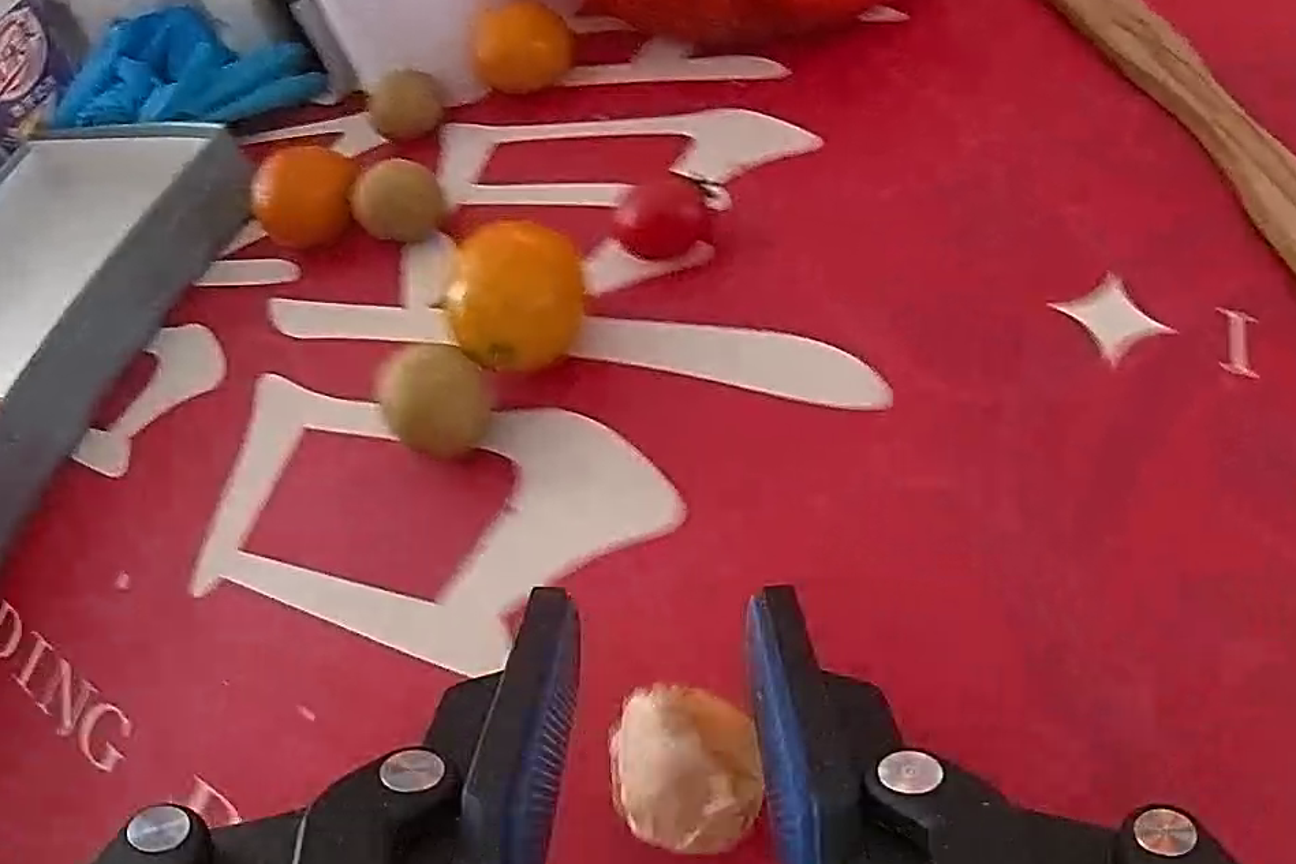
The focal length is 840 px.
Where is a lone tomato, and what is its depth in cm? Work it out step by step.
Pixel: (661, 217)
Edge pixels: (612, 236), (711, 204)
Size in pixels = √((711 - 612)² + (236 - 204)²) = 104 px
Physical size ≈ 2.5 cm
Distance = focal length × physical size / size in pixels = 840 × 2.5 / 104 = 20.2 cm
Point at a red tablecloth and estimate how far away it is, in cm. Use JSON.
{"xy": [996, 501], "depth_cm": 15.3}
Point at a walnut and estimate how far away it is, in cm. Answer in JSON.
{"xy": [688, 770], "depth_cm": 10.9}
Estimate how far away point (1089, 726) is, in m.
0.123
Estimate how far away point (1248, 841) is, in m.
0.101
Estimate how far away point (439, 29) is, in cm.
26.6
